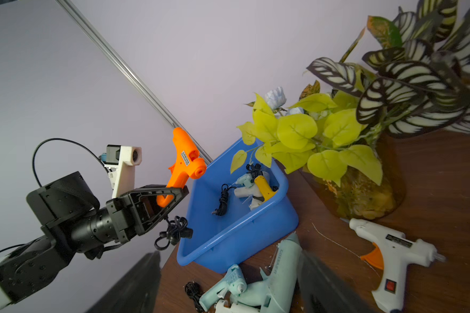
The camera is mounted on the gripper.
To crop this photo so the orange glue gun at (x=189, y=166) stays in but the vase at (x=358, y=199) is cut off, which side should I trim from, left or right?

right

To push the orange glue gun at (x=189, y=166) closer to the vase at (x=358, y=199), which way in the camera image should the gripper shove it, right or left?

right

